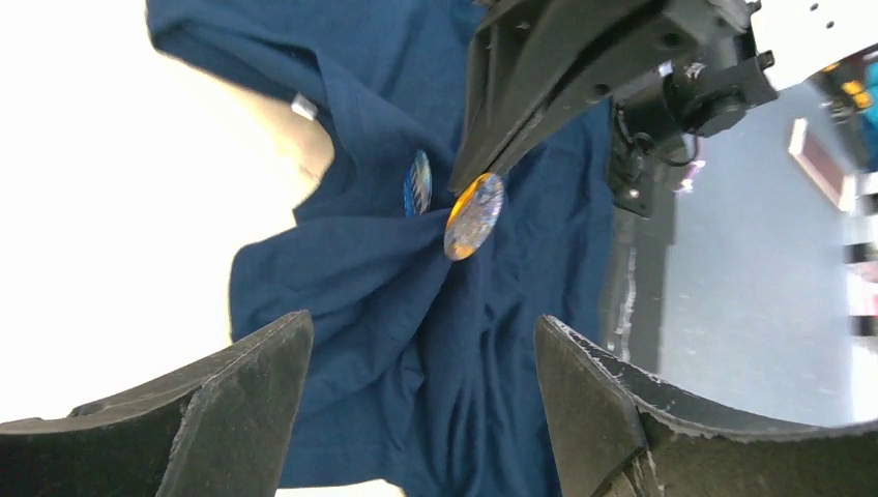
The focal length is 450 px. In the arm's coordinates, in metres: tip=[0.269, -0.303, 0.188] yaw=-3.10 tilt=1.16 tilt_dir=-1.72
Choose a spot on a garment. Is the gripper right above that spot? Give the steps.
Garment: at (352, 300)
Going straight down, the gripper lands at: (338, 348)
Offset right in the picture ≈ 0.004 m
Offset up in the picture ≈ 0.027 m
Picture right, in the arm's axes = (cos(yaw), sin(yaw)) = (cos(-3.10), sin(-3.10)) = (-0.999, -0.042)
Picture up, in the arm's axes = (-sin(yaw), cos(yaw)) = (0.042, -0.999)
Move = offset right · picture right + offset up · picture up = 0.004 · (-0.999, -0.042) + 0.027 · (0.042, -0.999) = (-0.003, -0.027) m
Target = tip + move = (0.269, -0.303) + (-0.003, -0.027) = (0.266, -0.330) m
Length of the move = √((-0.003)² + (-0.027)²) = 0.027 m
Lined up (within 0.02 m)? 0.027 ≥ 0.02, so no
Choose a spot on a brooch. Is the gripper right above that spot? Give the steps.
Brooch: at (474, 215)
Going straight down, the gripper lands at: (338, 348)
Offset right in the picture ≈ 0.038 m
Offset up in the picture ≈ 0.055 m
Picture right, in the arm's axes = (cos(yaw), sin(yaw)) = (cos(-3.10), sin(-3.10)) = (-0.999, -0.042)
Picture up, in the arm's axes = (-sin(yaw), cos(yaw)) = (0.042, -0.999)
Move = offset right · picture right + offset up · picture up = 0.038 · (-0.999, -0.042) + 0.055 · (0.042, -0.999) = (-0.036, -0.057) m
Target = tip + move = (0.269, -0.303) + (-0.036, -0.057) = (0.233, -0.360) m
Length of the move = √((-0.036)² + (-0.057)²) = 0.067 m
Lined up (within 0.02 m)? 0.067 ≥ 0.02, so no
